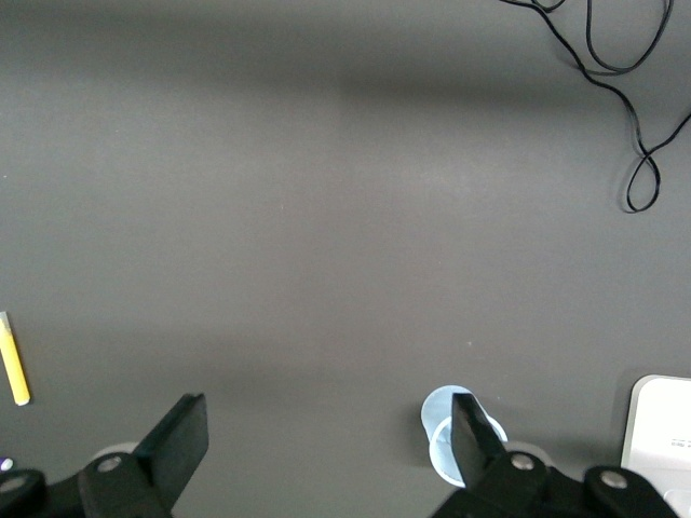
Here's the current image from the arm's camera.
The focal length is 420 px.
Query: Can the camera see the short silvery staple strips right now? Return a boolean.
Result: false
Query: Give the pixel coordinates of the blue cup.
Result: (441, 414)
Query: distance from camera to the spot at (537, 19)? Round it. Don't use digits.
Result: fifty-two centimetres
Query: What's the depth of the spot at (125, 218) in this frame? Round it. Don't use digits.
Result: fifty-six centimetres
